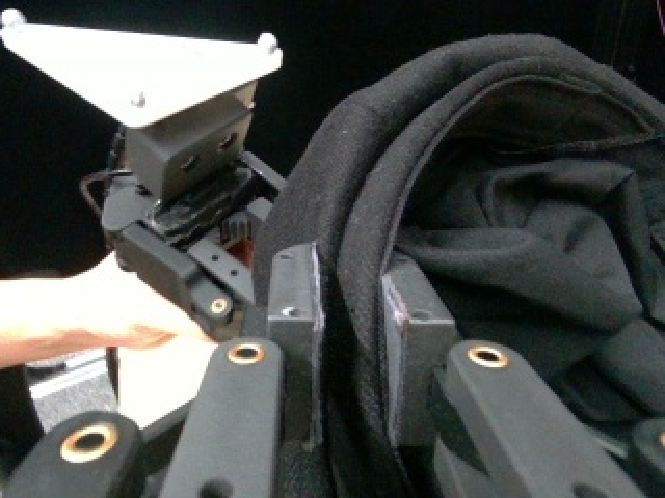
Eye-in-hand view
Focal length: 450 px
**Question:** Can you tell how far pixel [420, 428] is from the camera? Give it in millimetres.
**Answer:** 75 millimetres

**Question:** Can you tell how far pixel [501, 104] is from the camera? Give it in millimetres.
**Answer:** 138 millimetres

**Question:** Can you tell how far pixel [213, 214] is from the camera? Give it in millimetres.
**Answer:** 193 millimetres

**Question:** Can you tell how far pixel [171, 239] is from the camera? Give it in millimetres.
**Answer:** 180 millimetres

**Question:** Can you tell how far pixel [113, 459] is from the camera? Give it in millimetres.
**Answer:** 49 millimetres

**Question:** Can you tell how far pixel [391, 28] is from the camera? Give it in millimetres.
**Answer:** 1094 millimetres

